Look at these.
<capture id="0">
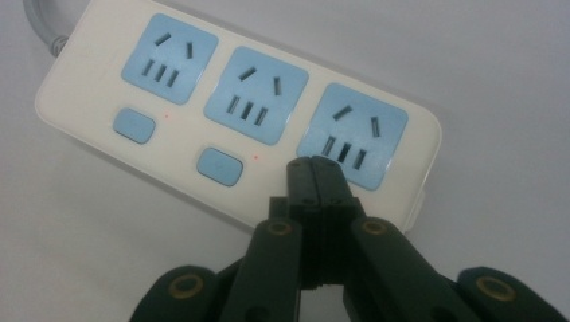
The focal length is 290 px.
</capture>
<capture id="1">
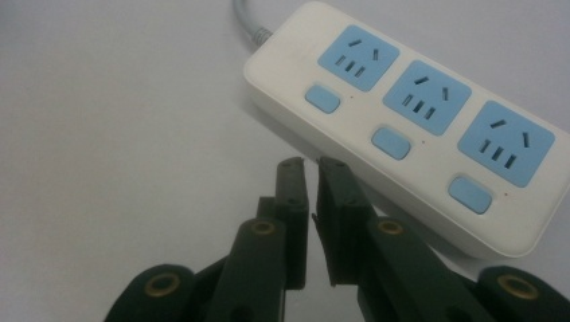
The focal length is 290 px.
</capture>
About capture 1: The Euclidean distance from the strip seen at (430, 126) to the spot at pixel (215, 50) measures 15 cm.
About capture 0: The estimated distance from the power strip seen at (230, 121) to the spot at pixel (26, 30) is 15 cm.
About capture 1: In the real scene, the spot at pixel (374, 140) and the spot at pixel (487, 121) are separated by 6 cm, point to point.
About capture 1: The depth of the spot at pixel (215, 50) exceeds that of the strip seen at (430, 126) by 6 cm.
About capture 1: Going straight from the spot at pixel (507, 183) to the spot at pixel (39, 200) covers 26 cm.
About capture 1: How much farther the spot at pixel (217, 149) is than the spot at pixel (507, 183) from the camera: 5 cm.
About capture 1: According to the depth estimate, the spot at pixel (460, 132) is 14 cm from the camera.
